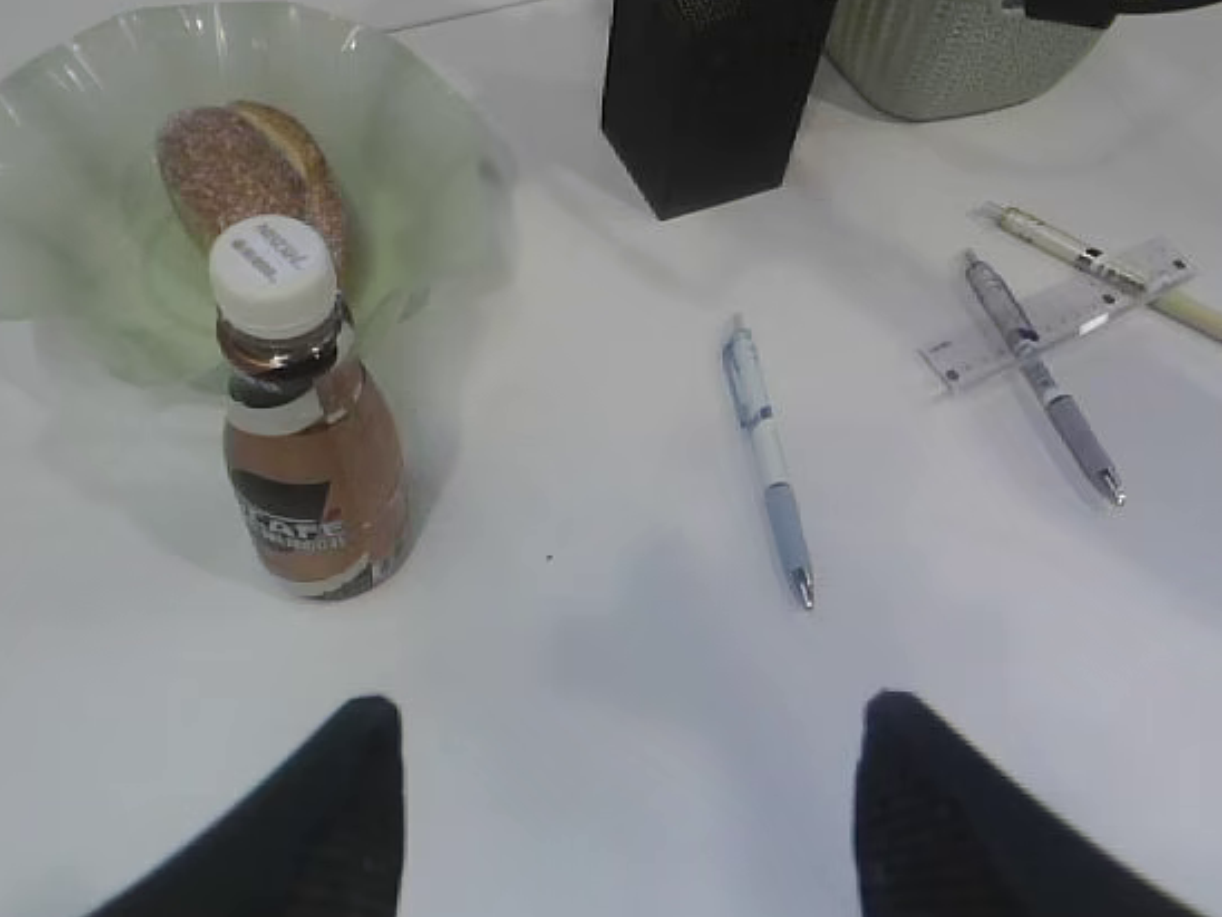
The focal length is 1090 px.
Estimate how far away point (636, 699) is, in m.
0.413
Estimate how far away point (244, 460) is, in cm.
34.7
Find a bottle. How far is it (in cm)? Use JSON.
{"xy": [308, 442], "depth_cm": 33.7}
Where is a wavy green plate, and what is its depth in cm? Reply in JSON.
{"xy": [70, 235], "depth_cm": 47.7}
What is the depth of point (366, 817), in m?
0.103
